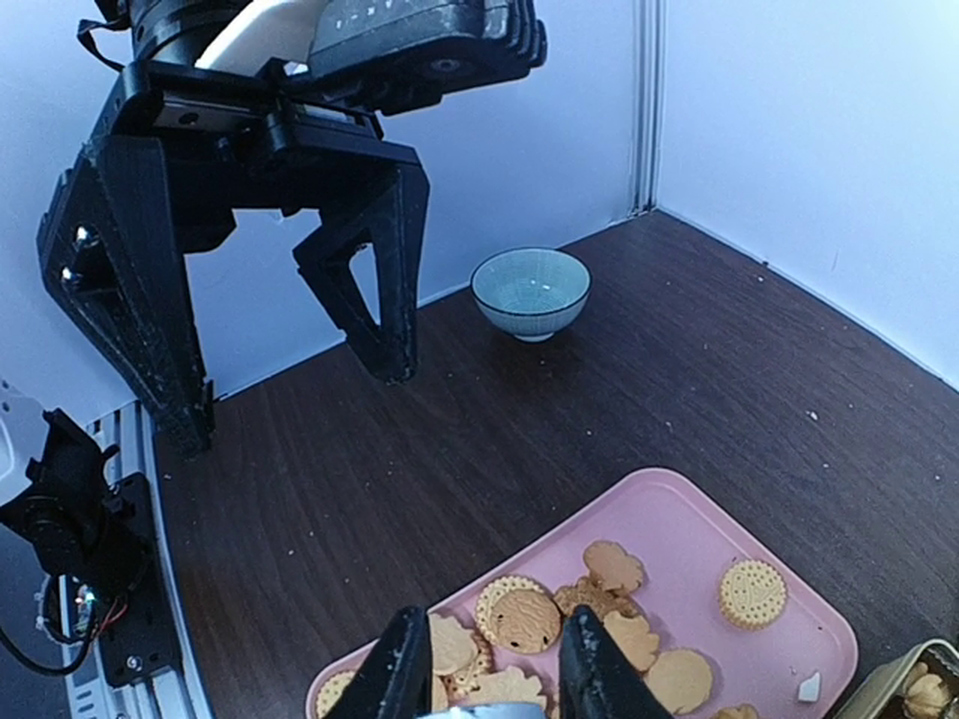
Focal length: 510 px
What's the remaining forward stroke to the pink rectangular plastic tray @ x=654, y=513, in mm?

About 205 millimetres

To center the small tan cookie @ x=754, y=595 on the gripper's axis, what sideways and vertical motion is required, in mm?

Right 171 millimetres, down 165 millimetres

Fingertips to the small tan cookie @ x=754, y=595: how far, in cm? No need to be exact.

About 27 centimetres

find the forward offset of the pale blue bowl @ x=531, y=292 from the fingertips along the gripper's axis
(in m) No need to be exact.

About 0.42 metres

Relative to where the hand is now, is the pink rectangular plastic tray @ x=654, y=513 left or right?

Right

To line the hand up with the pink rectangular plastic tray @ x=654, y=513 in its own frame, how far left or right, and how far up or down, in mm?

Right 117 millimetres, down 153 millimetres

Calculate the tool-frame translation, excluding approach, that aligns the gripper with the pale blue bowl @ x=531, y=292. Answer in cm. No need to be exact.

Right 4 centimetres, down 6 centimetres

